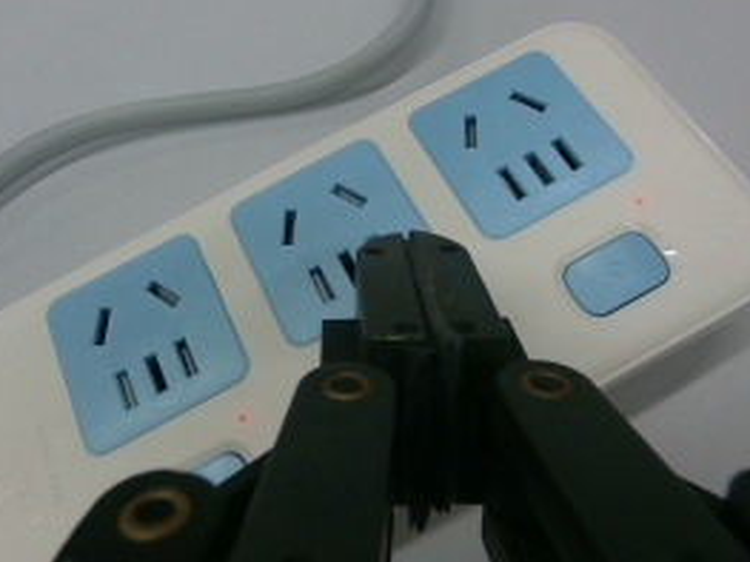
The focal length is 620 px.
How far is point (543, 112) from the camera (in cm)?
12.9
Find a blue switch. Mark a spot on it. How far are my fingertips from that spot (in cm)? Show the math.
Where the fingertips would meet: pixel (409, 284), depth ≈ 11.4 cm
Blue switch: pixel (623, 269), depth ≈ 11.3 cm
Ahead = object depth - fingertip depth = 11.3 - 11.4 = -0.1 cm
Right of the fingertips ≈ 3.9 cm
Down from the fingertips ≈ -0.3 cm
Total distance = sqrt(ahead^2 + right^2 + down^2) = sqrt((-0.1)^2 + 3.9^2 + (-0.3)^2) = 3.9 cm
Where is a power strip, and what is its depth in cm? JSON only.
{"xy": [126, 377], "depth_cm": 11.8}
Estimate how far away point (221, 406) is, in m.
0.113
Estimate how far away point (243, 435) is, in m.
0.111
